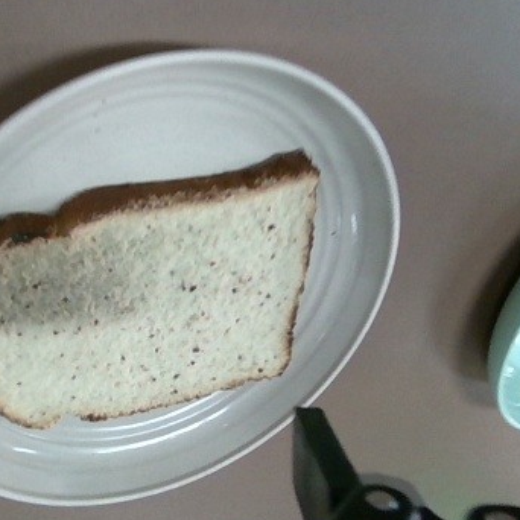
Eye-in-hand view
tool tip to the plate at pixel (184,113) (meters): 0.105
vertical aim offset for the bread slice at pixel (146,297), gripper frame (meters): 0.021 up
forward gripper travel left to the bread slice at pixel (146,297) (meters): 0.063
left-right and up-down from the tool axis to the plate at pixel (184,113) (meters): 0.014 right, 0.090 up
